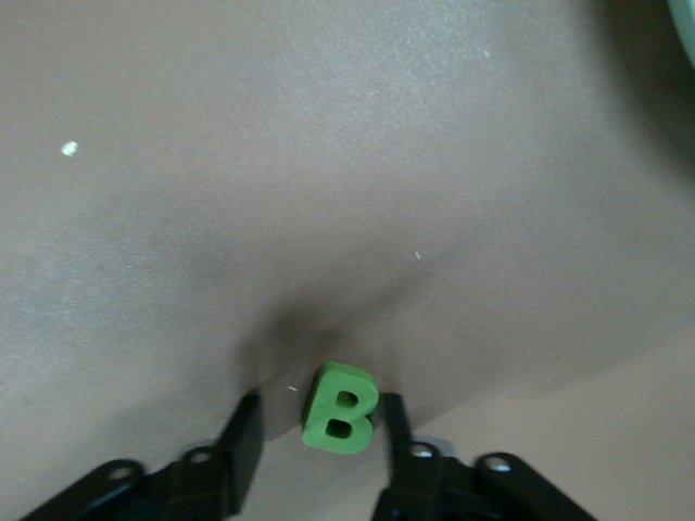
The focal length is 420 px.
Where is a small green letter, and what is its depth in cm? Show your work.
Location: (339, 428)
Opposite edges: (311, 401), (366, 414)
Size in the image = sqrt((366 - 311)**2 + (414 - 401)**2) = 57 px
True size ~ 2.0 cm
Distance = focal length * true size / size in the image = 420 * 2.0 / 57 = 14.7 cm
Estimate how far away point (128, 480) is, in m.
0.103
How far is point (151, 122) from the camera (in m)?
0.130
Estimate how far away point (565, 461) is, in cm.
16.5
